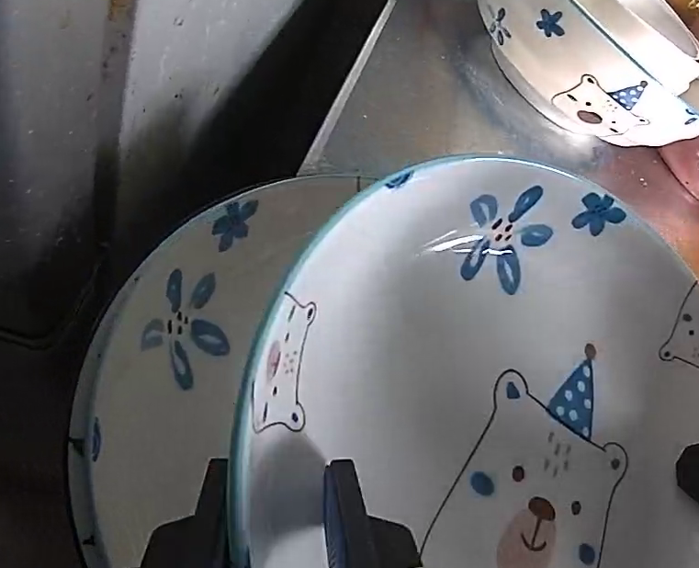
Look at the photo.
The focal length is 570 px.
Can you tell how far the spot at pixel (522,256) is from the camera? Round it.

Roughly 17 cm

What's the camera-distance offset of the spot at pixel (580,47) beyond the spot at pixel (668,551)? Round it.

Roughly 11 cm

Measure how far the spot at pixel (668,551) and the spot at pixel (580,47) are from each other. Round it.

Roughly 24 cm

does the camera sit more than 8 cm from the spot at pixel (677,494)
Return a boolean.

True

Is the spot at pixel (213,339) less than 40 cm out from the lens? Return a boolean.

True

Which is closer to where the photo was taken from, the spot at pixel (679,94) or the spot at pixel (169,82)?

The spot at pixel (169,82)

